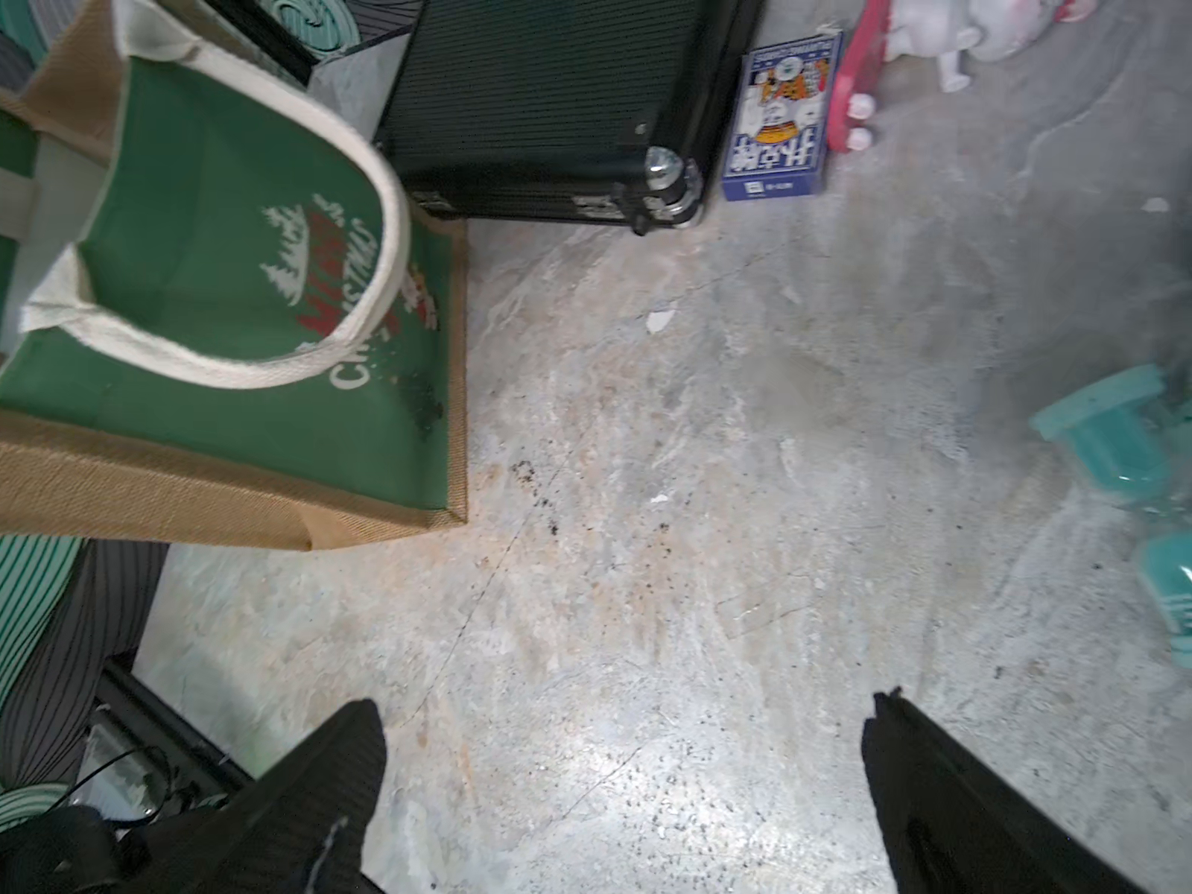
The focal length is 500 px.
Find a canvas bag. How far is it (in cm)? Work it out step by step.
Pixel: (323, 460)
Edges: (172, 540), (196, 39)
Apparent size = sqrt((196 - 172)**2 + (540 - 39)**2) = 502 px
True size ~ 28.1 cm
Distance = focal length * true size / apparent size = 500 * 28.1 / 502 = 28.0 cm
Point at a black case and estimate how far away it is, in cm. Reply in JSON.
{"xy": [556, 113], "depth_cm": 34.1}
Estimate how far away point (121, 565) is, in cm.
57.6
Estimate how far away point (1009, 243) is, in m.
0.260
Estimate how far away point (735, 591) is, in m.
0.286
